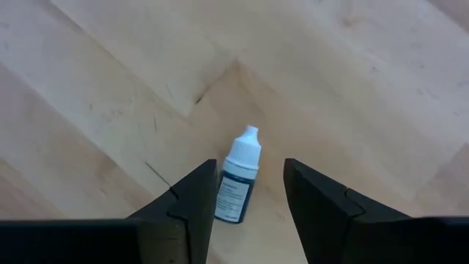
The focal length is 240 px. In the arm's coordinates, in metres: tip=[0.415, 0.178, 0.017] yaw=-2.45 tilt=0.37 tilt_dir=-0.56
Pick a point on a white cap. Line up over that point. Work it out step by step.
White cap: pixel (245, 151)
Where the gripper would land: (257, 168)
Error right in the picture ≈ -0.007 m
Error up in the picture ≈ 0.009 m
Picture right, in the arm's axes = (cos(yaw), sin(yaw)) = (cos(-2.45), sin(-2.45)) = (-0.770, -0.638)
Picture up, in the arm's axes = (-sin(yaw), cos(yaw)) = (0.638, -0.770)
Move = error right × picture right + error up × picture up = -0.007 × (-0.770, -0.638) + 0.009 × (0.638, -0.770) = (0.011, -0.002) m
New position = tip + move = (0.415, 0.178) + (0.011, -0.002) = (0.426, 0.176) m
Length of the move = √(0.011² + (-0.002)²) = 0.011 m
Lined up before moving (within 0.02 m)? 0.011 < 0.02, so yes
